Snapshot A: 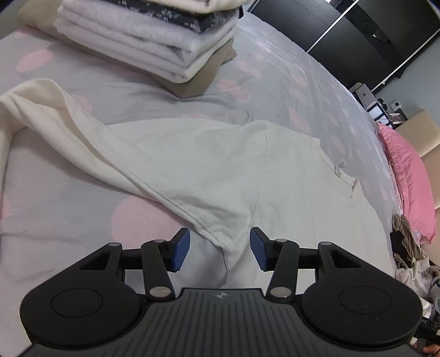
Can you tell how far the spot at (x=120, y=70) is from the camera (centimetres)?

Around 24.1 cm.

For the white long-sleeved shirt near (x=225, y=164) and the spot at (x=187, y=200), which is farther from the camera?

The white long-sleeved shirt near (x=225, y=164).

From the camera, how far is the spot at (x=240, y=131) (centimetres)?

Around 27.7 cm.

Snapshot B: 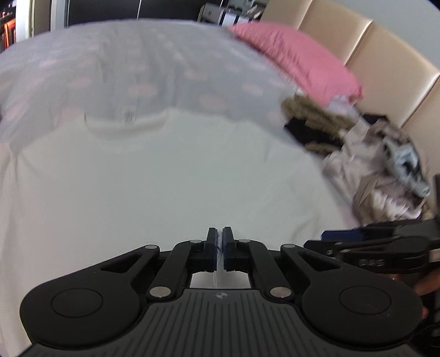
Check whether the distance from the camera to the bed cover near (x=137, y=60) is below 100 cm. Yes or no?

Yes.

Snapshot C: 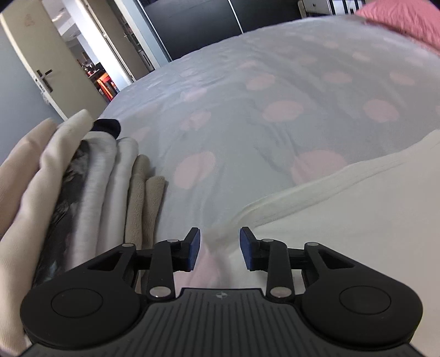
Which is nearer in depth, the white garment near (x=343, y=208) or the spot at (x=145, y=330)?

The spot at (x=145, y=330).

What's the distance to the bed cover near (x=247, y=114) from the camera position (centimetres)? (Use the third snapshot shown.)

Around 35.8 cm.

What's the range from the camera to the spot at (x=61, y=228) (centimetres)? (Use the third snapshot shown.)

Around 14.2 cm.

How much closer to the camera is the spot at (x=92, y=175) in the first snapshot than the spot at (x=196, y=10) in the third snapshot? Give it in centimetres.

124.4 cm.

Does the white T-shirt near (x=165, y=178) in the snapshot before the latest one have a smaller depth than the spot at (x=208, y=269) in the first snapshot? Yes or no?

No.

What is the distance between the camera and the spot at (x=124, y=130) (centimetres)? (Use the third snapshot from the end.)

Around 20.9 cm.

